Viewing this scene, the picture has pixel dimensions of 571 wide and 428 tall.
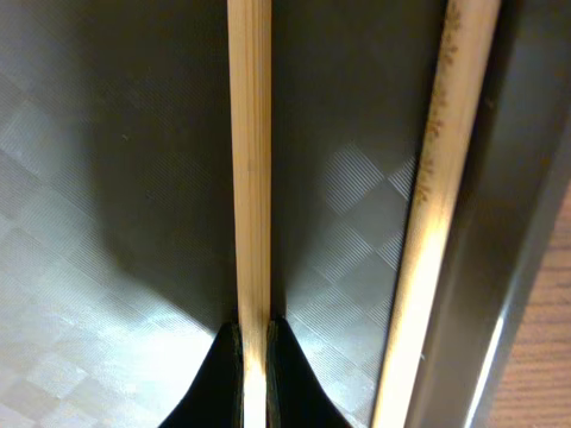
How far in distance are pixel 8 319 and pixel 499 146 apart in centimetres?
11.8

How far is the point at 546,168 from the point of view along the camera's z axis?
80 mm

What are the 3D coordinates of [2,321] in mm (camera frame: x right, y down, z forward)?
(-70, 27, 88)

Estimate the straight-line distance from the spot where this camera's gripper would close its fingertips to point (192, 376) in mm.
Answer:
20

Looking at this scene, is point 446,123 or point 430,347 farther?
point 430,347

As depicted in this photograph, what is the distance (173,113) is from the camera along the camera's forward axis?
0.244ft

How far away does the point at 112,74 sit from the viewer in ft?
0.23

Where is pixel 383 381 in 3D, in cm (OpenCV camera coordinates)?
(2.7, 4.6, 10.9)

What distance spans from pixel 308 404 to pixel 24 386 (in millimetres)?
84

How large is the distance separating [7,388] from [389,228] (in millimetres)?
108

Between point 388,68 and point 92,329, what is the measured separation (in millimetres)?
91

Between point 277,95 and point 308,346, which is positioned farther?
point 308,346

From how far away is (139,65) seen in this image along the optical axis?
70mm

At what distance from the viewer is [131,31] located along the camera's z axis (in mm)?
68

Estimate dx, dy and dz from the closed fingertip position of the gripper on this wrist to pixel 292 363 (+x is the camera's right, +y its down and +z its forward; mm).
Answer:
(11, -6, -21)

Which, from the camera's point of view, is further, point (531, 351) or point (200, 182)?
point (531, 351)

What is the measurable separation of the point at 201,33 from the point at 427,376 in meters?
0.10

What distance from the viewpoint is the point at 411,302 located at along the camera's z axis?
0.10 meters

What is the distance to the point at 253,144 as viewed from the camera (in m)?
0.08

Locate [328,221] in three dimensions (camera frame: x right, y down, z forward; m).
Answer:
(0.009, 0.002, 0.088)

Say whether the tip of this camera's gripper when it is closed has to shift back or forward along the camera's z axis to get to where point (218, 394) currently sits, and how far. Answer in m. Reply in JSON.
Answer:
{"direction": "back", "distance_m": 0.032}

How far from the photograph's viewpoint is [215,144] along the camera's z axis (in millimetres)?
78

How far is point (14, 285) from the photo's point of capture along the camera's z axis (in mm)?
85

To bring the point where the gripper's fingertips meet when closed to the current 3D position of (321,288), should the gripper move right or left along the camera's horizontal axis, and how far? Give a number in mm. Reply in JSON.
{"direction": "right", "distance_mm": 18}

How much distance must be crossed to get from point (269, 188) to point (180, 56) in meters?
0.03
